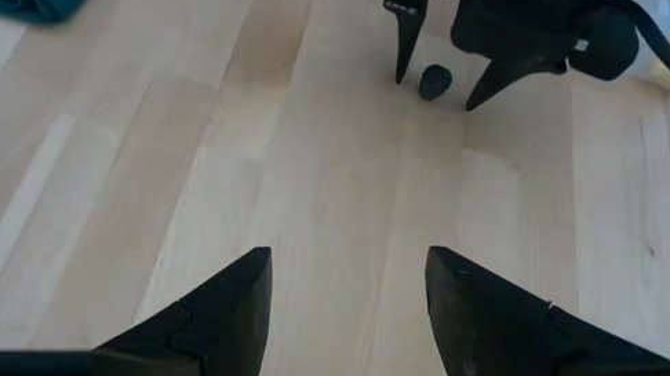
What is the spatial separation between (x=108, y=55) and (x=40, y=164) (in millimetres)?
92

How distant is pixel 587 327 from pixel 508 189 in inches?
11.32

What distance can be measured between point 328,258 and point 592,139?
249 millimetres

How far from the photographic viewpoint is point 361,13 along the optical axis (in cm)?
37.9

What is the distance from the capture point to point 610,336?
0.07 meters

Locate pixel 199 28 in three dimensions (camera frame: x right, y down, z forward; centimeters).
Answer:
(-10.4, -12.2, 33.5)

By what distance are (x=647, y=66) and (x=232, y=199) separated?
0.38 m

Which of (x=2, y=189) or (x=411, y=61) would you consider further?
(x=411, y=61)

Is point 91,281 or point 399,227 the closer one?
point 91,281

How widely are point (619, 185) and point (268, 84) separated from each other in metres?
0.29

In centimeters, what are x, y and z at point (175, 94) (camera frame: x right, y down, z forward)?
(-11.2, -6.6, 30.9)

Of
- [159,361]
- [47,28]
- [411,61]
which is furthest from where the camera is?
[411,61]

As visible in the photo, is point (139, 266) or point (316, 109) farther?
point (316, 109)

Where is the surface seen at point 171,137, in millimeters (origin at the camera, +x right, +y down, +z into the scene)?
(-110, -34, 296)

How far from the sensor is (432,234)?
1.022 feet

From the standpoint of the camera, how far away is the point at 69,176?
26.9cm

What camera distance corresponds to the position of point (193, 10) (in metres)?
0.34

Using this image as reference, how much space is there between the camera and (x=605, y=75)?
293 mm

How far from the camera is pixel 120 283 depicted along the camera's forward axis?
9.94 inches

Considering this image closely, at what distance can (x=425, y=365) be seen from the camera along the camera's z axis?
0.903 ft

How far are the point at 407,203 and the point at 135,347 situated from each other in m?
0.27

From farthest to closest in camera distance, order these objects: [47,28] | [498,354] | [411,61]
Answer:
1. [411,61]
2. [47,28]
3. [498,354]

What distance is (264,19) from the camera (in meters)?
0.35
